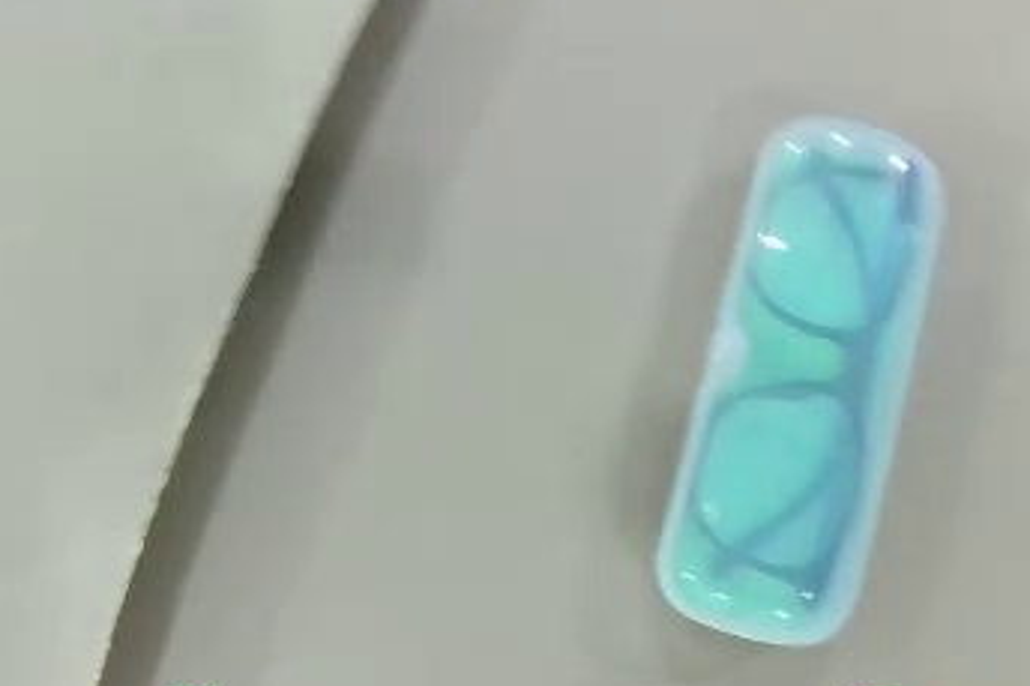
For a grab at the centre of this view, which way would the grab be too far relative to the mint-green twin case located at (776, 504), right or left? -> left
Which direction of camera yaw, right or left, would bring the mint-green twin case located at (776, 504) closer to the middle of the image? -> right
